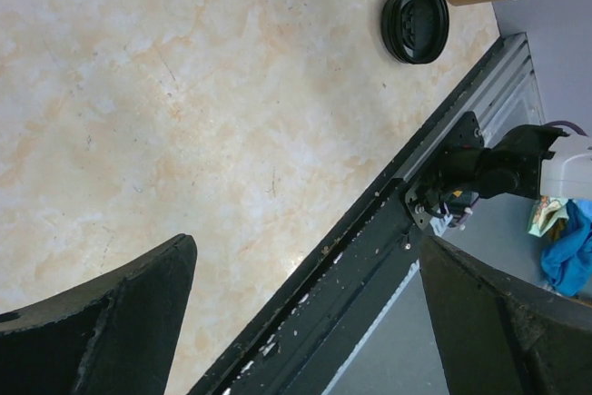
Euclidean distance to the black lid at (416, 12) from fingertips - 16.6 inches.
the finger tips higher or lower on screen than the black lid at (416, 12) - Lower.
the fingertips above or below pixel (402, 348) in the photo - Above.
